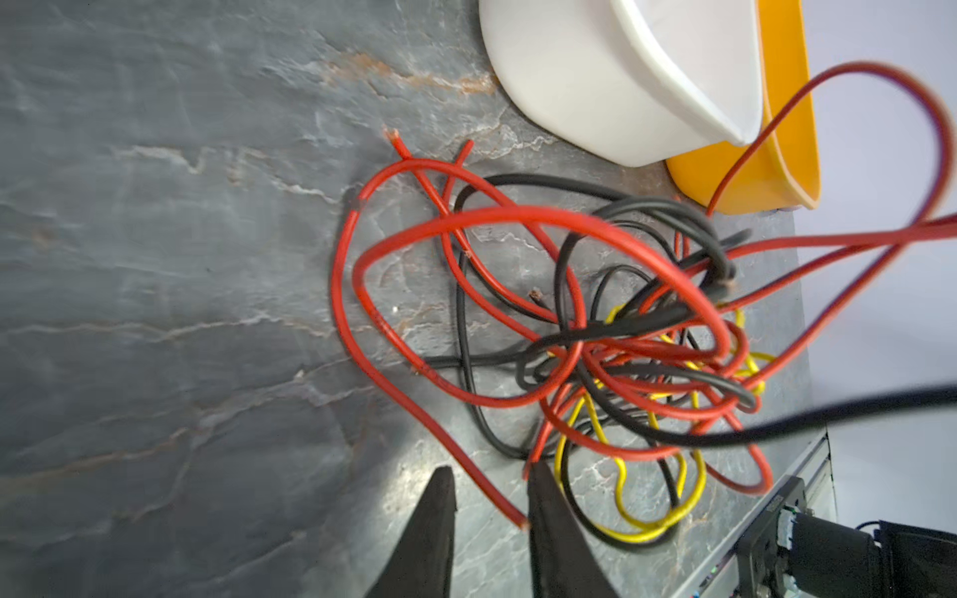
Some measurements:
1. If this photo were rotated a quarter turn anticlockwise, which part would the orange bin at (779, 179) end up in, top or bottom?
a) top
b) bottom
a)
2. Before grasping, the arm should get the orange bin at (779, 179) into the image centre. Should the camera yaw right or left?
a) left
b) right
b)
